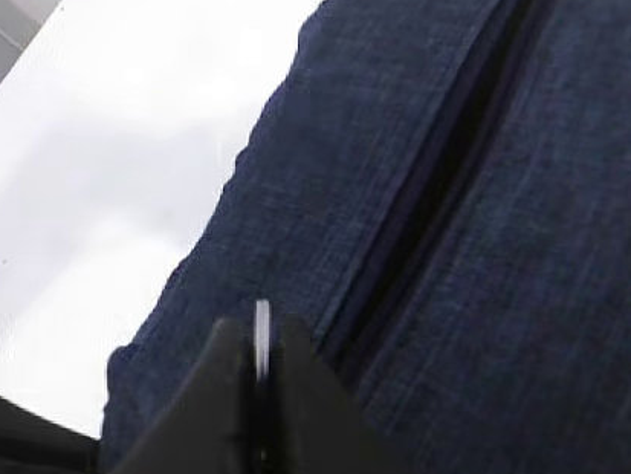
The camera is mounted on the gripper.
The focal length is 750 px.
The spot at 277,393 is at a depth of 9.4 cm.
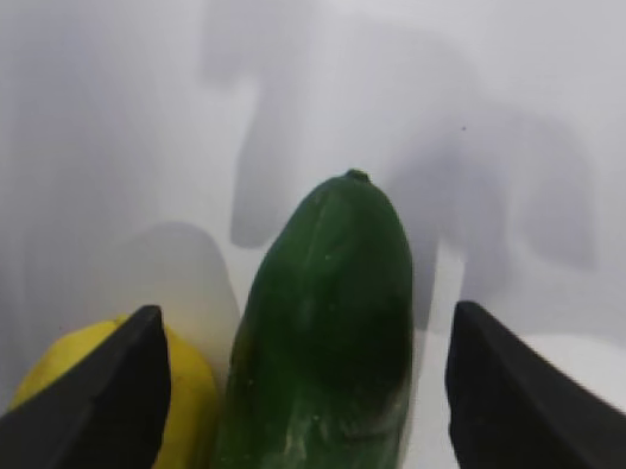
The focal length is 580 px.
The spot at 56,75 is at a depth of 17.4 cm.
